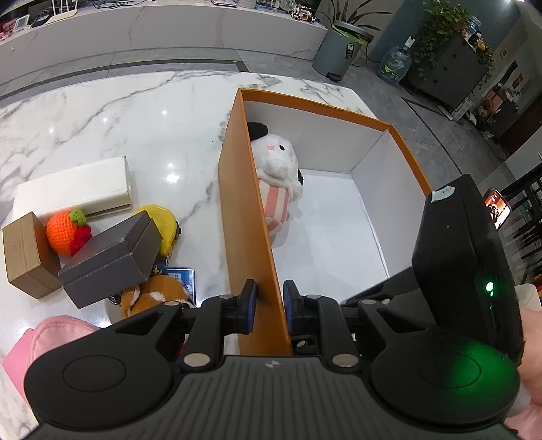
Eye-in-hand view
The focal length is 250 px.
Query: Which one is farther, camera-wise: the spot at pixel <374, 58> or the spot at pixel <95, 160>?
Result: The spot at pixel <374, 58>
Query: Tell me how far into the scene the spot at pixel <454, 266> sits, measured from the camera. (Unit: centimetres)
Result: Around 7.1 centimetres
Query: Which object, the spot at pixel <169, 24> or the marble table at pixel <112, 125>, has more distance to the camera?
Result: The spot at pixel <169, 24>
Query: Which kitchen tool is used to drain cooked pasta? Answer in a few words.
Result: A colander
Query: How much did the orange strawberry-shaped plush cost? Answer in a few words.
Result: Can't tell from the photo
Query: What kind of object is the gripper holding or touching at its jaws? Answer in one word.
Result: Box
Query: The spot at pixel <169, 106> closer than the spot at pixel <410, 220>? (yes/no)
Result: No
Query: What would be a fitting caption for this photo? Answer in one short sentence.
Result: A robot gripper reaches over a marble table with soft toys and boxes.
